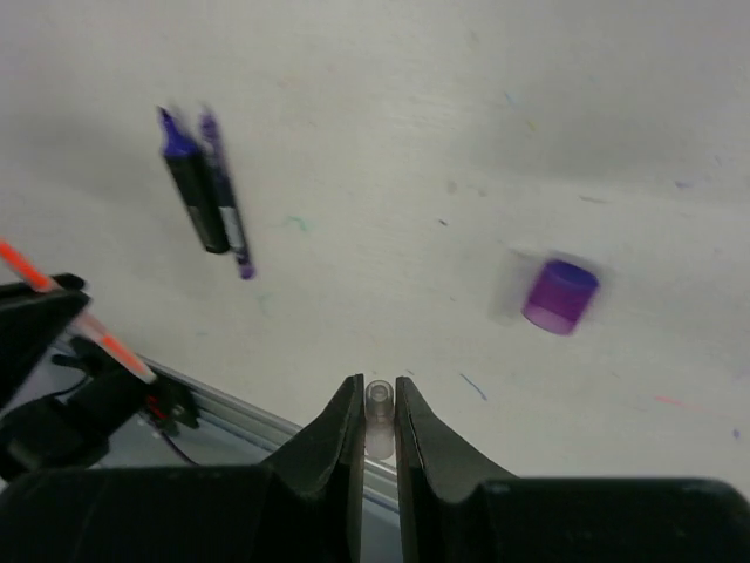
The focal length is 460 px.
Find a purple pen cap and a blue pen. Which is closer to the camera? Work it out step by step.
Purple pen cap: pixel (564, 290), depth ≈ 20.9 cm
Blue pen: pixel (209, 128), depth ≈ 26.6 cm
Compare the depths: 20.9 < 26.6
Closer to the camera: purple pen cap
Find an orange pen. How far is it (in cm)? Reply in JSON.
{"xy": [91, 329], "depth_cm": 28.5}
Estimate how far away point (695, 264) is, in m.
0.189
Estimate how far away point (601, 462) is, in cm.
28.1
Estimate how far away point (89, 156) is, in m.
0.341
